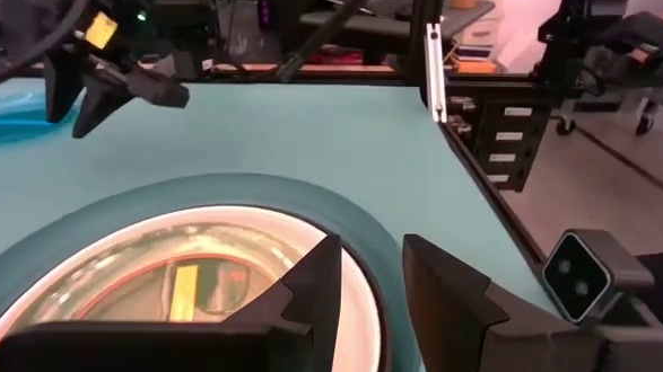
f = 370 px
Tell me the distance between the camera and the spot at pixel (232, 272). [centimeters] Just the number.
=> 23.1
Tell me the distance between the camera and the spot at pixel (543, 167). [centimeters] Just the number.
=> 201.9
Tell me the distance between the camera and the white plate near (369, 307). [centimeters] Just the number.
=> 20.1
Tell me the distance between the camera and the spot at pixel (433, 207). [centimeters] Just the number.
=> 33.4
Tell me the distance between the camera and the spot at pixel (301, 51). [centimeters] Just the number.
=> 56.5
